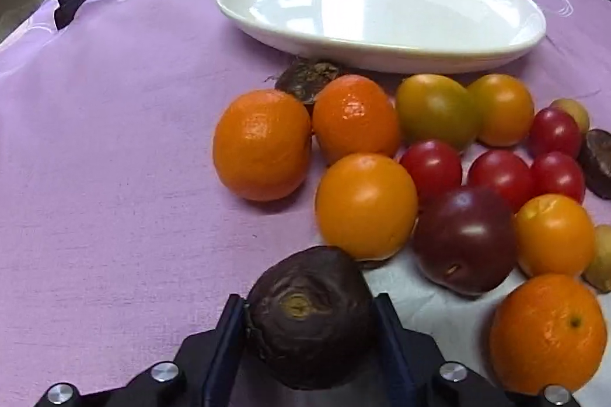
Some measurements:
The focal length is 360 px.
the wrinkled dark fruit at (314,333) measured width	3.8 centimetres
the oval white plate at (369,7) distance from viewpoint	25.2 centimetres
